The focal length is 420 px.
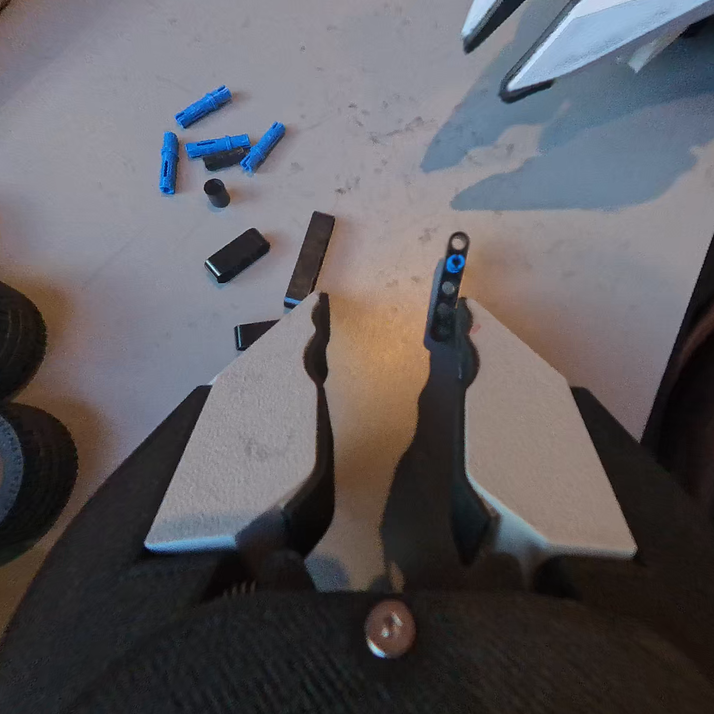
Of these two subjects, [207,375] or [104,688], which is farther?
[207,375]

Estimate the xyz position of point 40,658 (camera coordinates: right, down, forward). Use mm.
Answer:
(-38, 36, 56)

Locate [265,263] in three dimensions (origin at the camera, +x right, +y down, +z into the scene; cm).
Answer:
(-3.3, -3.6, 15.9)

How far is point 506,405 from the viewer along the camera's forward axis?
0.279 feet

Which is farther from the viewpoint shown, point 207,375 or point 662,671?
point 207,375

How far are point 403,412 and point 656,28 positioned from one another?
0.14 metres

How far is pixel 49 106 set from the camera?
17.1 cm

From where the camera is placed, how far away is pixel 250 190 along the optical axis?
165mm

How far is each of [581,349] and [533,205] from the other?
0.205 feet

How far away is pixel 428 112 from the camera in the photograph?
17.3cm

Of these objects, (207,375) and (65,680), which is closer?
(65,680)

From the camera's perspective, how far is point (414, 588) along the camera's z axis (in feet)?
0.45

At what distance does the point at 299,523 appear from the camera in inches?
2.86

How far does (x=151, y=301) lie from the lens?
0.511 ft

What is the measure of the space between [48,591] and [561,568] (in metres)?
0.07

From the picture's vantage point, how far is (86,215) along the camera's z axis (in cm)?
16.2

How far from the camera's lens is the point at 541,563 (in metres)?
0.06

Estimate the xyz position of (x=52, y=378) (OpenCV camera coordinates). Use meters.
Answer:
(-0.100, 0.007, 0.150)

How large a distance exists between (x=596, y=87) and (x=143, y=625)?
9.49 inches

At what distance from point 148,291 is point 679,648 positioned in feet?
0.55

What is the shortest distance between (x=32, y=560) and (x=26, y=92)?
6.74 inches
